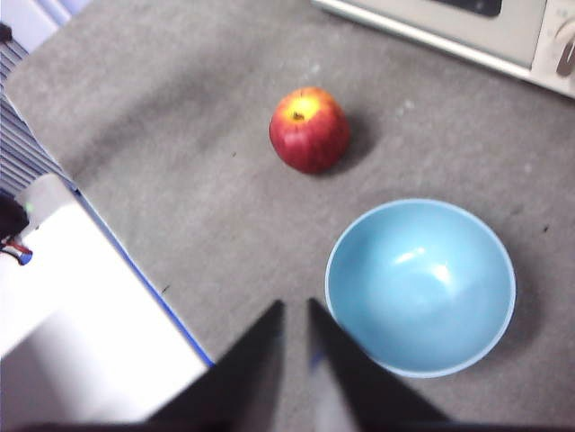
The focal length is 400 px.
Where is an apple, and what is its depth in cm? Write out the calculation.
Location: (308, 125)
Edge pixels: (280, 101), (338, 159)
Size in the image = √((338 − 280)² + (159 − 101)²) = 82 px
Actual size ≈ 7.5 cm
Depth = focal length × actual size ÷ size in the image = 400 × 7.5 ÷ 82 = 36.6 cm
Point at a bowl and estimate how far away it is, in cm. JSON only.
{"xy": [420, 278], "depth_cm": 32.0}
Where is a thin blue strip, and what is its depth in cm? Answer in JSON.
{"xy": [91, 211], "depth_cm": 47.8}
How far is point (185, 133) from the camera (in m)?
0.485
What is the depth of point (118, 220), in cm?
45.2
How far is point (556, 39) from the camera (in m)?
0.293
